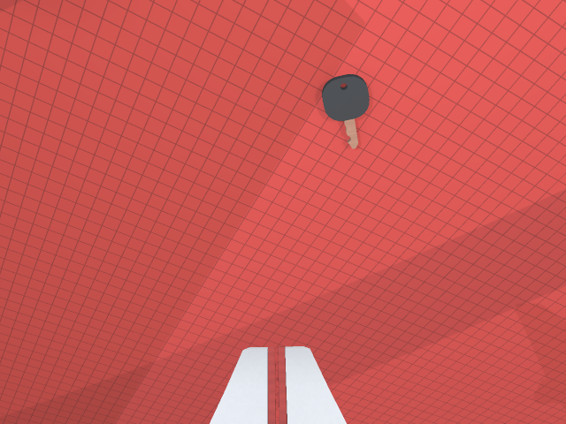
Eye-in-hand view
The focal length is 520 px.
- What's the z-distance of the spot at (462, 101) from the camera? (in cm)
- From where the picture was taken, the spot at (462, 101) is about 30.7 centimeters away.
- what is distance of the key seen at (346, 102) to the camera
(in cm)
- Relative to the camera, the key seen at (346, 102) sits at a depth of 30.3 centimeters.
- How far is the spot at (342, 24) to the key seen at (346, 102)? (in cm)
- In the real scene, the spot at (342, 24) and the key seen at (346, 102) are separated by 4.4 centimeters, point to point.
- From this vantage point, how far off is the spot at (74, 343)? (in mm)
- The distance from the camera to the spot at (74, 343) is 431 millimeters.
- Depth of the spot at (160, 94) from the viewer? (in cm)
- The distance from the camera to the spot at (160, 94) is 30.3 centimeters.
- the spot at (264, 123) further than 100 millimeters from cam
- yes
